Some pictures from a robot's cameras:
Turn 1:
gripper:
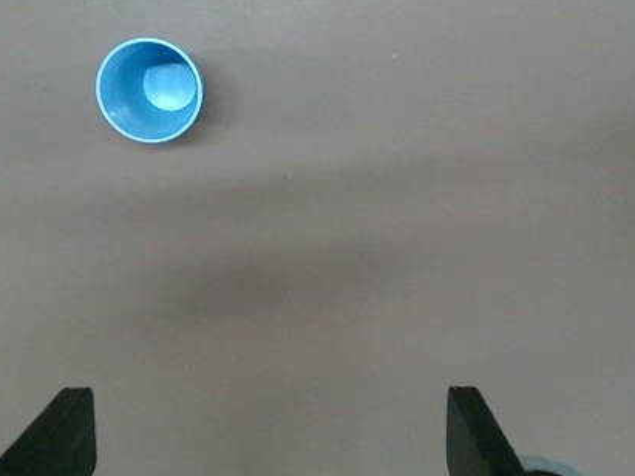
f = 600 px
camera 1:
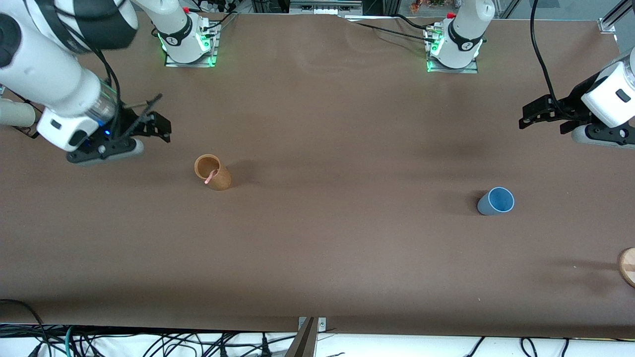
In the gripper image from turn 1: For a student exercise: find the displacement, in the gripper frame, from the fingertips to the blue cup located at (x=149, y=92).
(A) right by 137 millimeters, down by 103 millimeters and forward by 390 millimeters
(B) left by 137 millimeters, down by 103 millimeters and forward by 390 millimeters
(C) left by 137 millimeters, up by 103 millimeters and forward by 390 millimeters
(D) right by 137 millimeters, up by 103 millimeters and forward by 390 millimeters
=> (C) left by 137 millimeters, up by 103 millimeters and forward by 390 millimeters
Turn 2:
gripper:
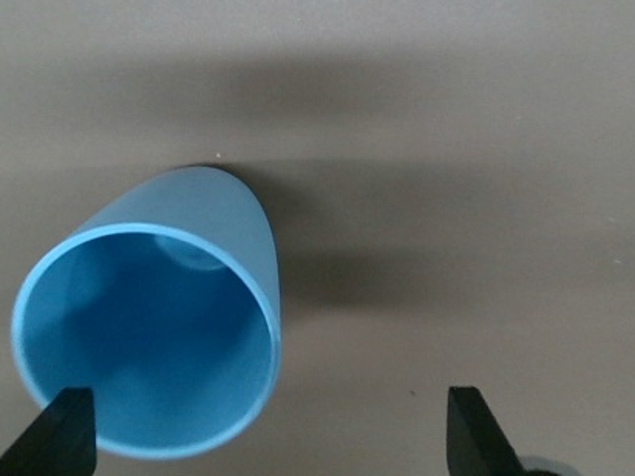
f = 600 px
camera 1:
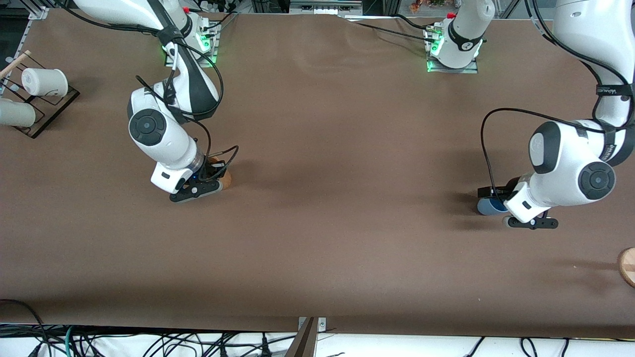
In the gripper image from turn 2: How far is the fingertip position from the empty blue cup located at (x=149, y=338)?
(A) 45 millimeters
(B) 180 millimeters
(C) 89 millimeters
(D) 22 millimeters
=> (C) 89 millimeters
